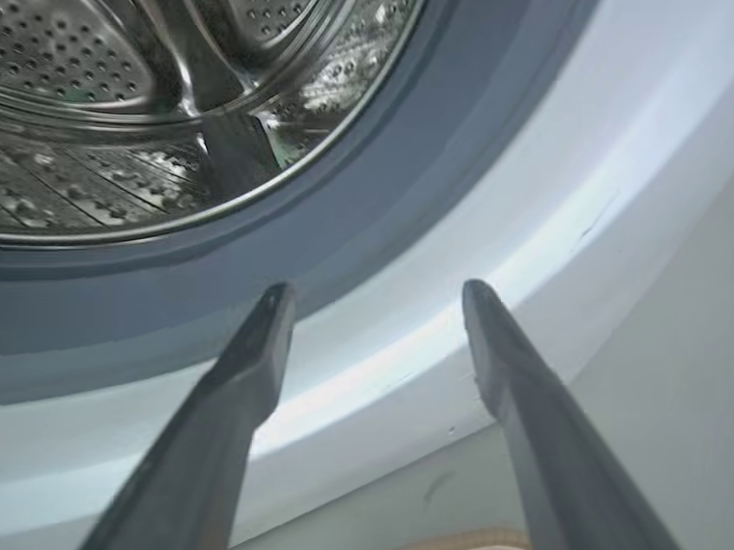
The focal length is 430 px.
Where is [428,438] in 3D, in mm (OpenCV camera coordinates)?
(57, 151, 394)

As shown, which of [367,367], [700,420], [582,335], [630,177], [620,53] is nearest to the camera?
[620,53]

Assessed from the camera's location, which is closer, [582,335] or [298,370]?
[298,370]

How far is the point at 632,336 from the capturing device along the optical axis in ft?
1.730

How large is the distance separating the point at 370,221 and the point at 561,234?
11.2 cm

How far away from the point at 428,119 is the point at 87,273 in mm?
167

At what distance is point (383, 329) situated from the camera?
0.252m

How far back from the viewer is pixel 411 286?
232 millimetres

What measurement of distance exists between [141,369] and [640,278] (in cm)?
32.4

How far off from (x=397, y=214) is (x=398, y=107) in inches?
2.33

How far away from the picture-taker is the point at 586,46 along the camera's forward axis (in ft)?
0.500

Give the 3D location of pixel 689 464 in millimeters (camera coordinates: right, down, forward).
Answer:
(345, 204, 435)

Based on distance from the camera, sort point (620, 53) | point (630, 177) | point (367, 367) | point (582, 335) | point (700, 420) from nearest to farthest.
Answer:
1. point (620, 53)
2. point (630, 177)
3. point (367, 367)
4. point (582, 335)
5. point (700, 420)

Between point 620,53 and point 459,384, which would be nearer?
point 620,53

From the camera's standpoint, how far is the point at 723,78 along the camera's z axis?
169 mm

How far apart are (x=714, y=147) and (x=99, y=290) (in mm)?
297

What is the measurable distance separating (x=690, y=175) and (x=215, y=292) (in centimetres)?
24.3

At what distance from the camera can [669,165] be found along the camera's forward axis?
0.195 metres

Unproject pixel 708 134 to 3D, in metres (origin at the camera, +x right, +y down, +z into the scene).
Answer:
(0.159, -0.066, 0.188)

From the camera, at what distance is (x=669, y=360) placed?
19.93 inches

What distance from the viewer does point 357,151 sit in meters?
0.218

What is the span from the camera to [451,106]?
177 mm

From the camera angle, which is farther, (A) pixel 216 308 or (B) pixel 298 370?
(B) pixel 298 370
